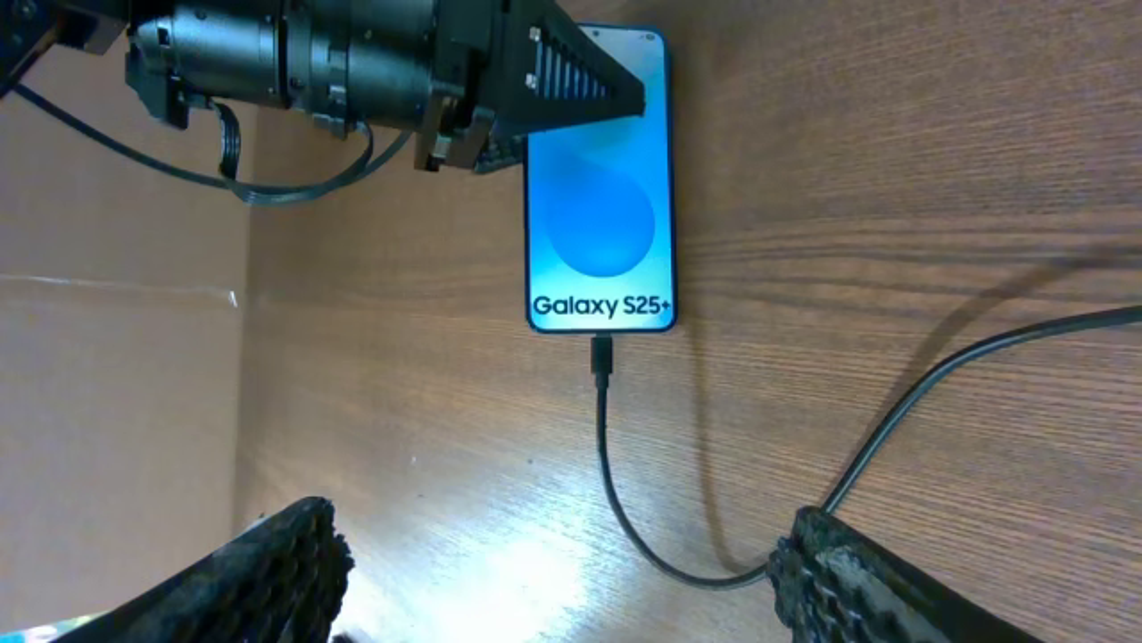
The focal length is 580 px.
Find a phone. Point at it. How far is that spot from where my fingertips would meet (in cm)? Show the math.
Where the fingertips would meet: pixel (564, 532), depth ≈ 9.5 cm
Phone: pixel (596, 167), depth ≈ 28.7 cm
Ahead = object depth − fingertip depth = 28.7 − 9.5 = 19.2 cm
Right of the fingertips ≈ 1.6 cm
Down from the fingertips ≈ -11.0 cm
Total distance = √(ahead² + right² + down²) = √(19.2² + 1.6² + (-11.0)²) = 22.2 cm
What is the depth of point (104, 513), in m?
0.709
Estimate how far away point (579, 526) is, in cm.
33.8
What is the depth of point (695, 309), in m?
0.289
